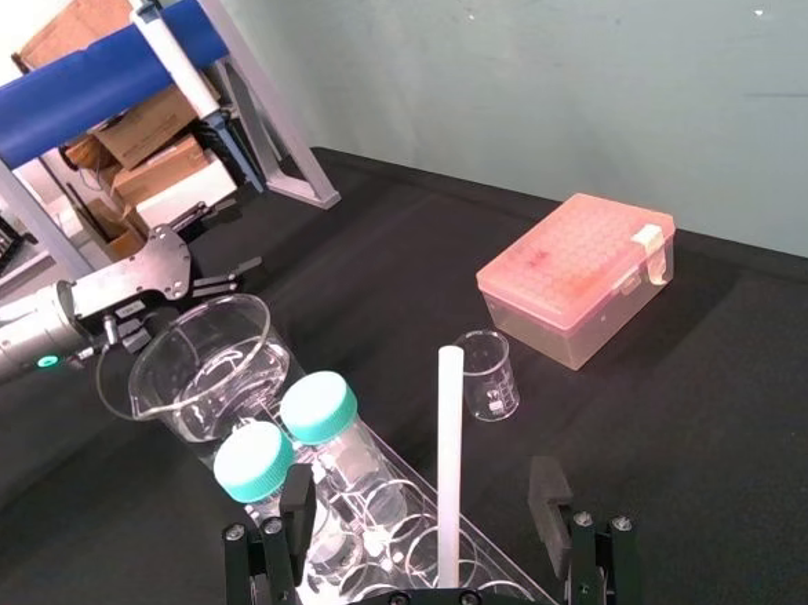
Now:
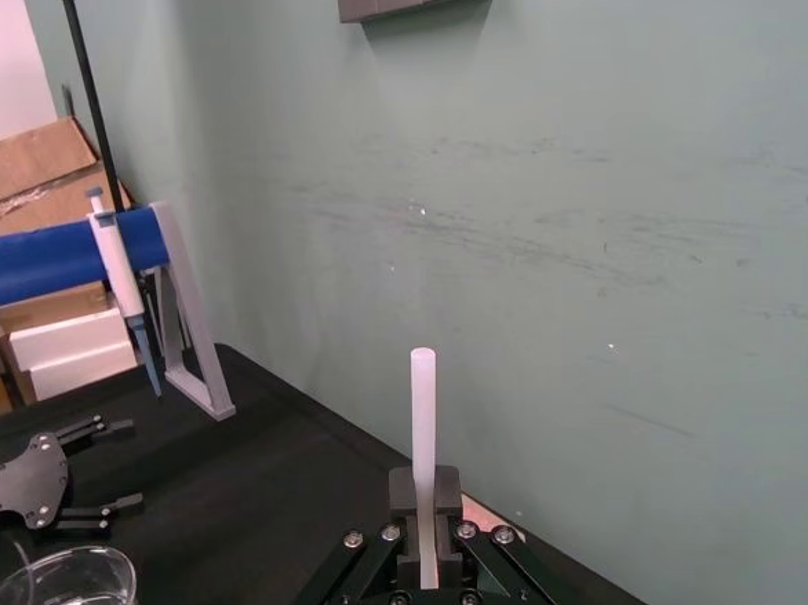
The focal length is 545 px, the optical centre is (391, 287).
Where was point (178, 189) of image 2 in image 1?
[232, 17]
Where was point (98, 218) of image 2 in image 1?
[140, 14]
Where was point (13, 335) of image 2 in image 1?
[138, 207]
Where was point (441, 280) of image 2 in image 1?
[531, 8]
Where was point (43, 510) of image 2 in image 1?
[177, 284]
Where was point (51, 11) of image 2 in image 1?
out of view
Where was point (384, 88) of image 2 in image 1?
out of view
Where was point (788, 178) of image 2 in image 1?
out of view
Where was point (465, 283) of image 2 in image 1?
[559, 0]
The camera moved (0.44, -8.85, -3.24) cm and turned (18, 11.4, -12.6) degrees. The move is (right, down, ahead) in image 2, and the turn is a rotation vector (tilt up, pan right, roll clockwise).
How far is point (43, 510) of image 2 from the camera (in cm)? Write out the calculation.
Same point in image 1: (177, 284)
Lens distortion: small
Corrected for the turn = (177, 284) rotated by (-18, -11.4, 12.6) degrees = (15, 401)
Disparity in y = 401 − 510 = -109 px
Pixels from centre = 401 − 287 = 114 px
Depth = (focal length × move down − pixels from centre × move ahead) ÷ disparity = (545 × (-8.85) − 114 × (-3.24)) ÷ (-109) = (-4823.25 − (-369.36)) ÷ (-109) = -4453.89 ÷ (-109) = 40.9 cm
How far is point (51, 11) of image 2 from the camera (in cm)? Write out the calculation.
Same point in image 1: out of view, so can't triangulate
Depth ≈ 200.9 cm
